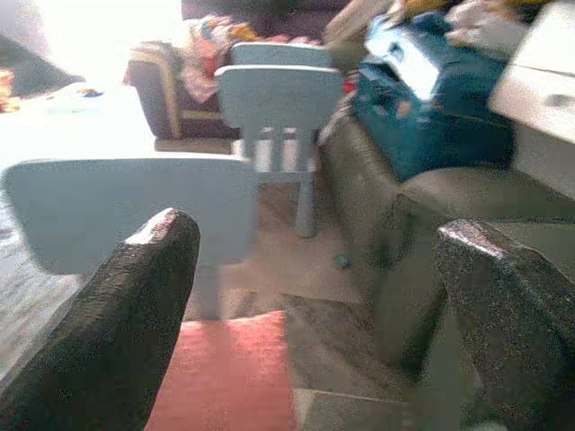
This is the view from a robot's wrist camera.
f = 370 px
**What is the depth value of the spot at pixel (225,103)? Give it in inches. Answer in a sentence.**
The camera is separated from the spot at pixel (225,103) by 43.1 inches.

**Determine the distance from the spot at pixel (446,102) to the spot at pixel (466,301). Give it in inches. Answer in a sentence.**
Taking depth into account, the spot at pixel (446,102) and the spot at pixel (466,301) are 30.5 inches apart.

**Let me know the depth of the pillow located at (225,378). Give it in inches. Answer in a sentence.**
Measured from the camera, the pillow located at (225,378) is 21.7 inches away.

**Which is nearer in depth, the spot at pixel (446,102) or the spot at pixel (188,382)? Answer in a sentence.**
Measured from the camera, the closer of the spot at pixel (446,102) and the spot at pixel (188,382) is the spot at pixel (188,382).

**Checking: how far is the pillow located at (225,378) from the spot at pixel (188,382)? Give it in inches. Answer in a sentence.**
The pillow located at (225,378) and the spot at pixel (188,382) sit about 2.1 inches from each other.

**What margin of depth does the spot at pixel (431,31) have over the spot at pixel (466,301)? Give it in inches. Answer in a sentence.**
The depth gap between the spot at pixel (466,301) and the farther spot at pixel (431,31) is 34.5 inches.

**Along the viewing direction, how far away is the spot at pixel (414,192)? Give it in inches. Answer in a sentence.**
In camera coordinates, the spot at pixel (414,192) has a depth of 29.2 inches.

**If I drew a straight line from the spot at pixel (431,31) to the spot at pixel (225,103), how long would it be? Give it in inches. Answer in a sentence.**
The 3D distance between the spot at pixel (431,31) and the spot at pixel (225,103) comes to 23.6 inches.

